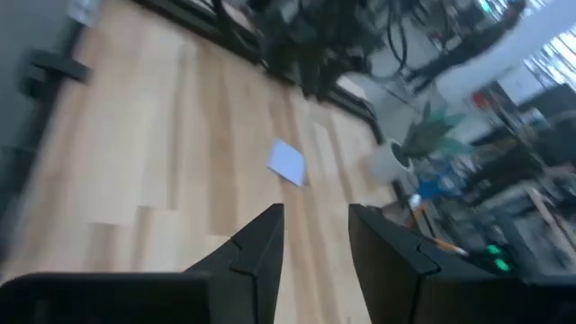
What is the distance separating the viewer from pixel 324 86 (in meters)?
0.506

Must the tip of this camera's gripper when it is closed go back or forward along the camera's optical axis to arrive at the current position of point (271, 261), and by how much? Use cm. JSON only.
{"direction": "back", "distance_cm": 3.5}

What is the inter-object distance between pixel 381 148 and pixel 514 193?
2.762 meters

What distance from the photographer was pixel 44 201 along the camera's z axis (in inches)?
11.14

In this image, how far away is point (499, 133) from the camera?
289.6 cm

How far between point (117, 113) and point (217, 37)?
0.297 meters

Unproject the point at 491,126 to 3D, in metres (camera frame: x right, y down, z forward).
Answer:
(2.076, -0.377, 2.962)

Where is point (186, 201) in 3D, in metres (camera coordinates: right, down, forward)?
(-0.134, 0.050, 0.381)

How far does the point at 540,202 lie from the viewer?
2508 millimetres

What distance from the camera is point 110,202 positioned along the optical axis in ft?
1.051

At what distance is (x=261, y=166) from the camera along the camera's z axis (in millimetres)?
504

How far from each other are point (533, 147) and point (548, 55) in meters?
0.906

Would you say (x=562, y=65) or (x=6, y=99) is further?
(x=562, y=65)

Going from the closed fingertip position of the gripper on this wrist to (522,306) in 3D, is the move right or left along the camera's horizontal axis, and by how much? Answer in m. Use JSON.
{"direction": "right", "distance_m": 0.019}

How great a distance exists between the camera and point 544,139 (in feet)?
8.515

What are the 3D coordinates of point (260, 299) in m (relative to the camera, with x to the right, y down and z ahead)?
(-0.006, 0.030, 0.064)

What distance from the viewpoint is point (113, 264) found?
29.2 centimetres

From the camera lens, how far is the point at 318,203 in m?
0.549

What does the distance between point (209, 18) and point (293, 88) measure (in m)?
0.241

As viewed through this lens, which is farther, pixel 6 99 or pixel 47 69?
pixel 47 69

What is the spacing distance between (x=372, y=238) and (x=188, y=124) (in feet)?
1.362

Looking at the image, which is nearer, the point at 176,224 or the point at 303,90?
the point at 176,224

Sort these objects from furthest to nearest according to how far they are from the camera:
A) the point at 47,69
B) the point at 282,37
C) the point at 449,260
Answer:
the point at 282,37 → the point at 47,69 → the point at 449,260

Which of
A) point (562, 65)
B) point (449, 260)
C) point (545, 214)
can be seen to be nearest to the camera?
point (449, 260)

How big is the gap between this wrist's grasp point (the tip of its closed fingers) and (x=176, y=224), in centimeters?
29.3

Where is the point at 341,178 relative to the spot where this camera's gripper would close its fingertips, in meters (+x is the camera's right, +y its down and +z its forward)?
(0.106, 0.016, 0.538)

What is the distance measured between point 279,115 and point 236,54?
0.541 ft
